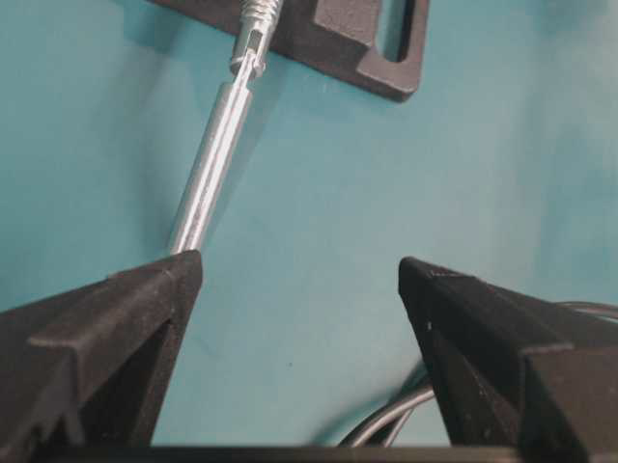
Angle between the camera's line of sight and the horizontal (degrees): 60
